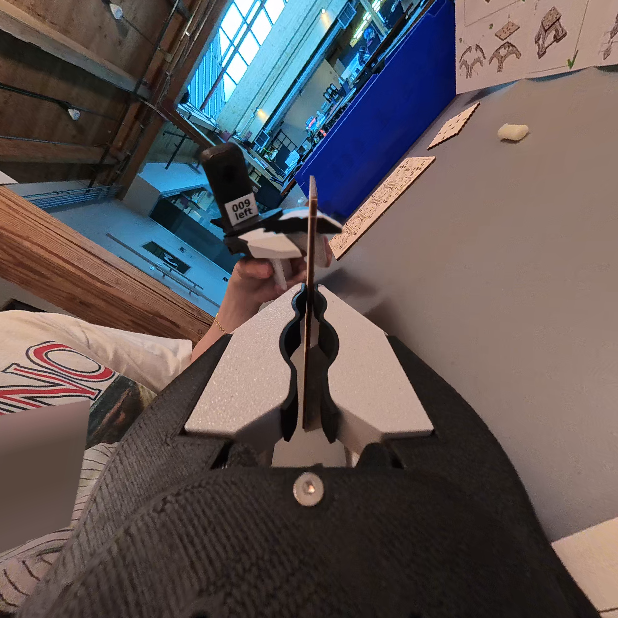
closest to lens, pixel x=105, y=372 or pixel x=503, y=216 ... pixel x=503, y=216
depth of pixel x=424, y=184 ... 29 centimeters
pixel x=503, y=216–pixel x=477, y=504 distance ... 18 centimeters
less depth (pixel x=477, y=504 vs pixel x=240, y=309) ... pixel x=477, y=504
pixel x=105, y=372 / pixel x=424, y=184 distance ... 46 centimeters
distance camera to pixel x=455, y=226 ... 20 centimeters
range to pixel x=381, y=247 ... 28 centimeters
